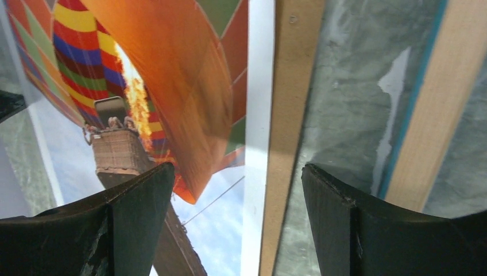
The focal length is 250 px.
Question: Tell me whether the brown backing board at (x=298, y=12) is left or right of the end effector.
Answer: right

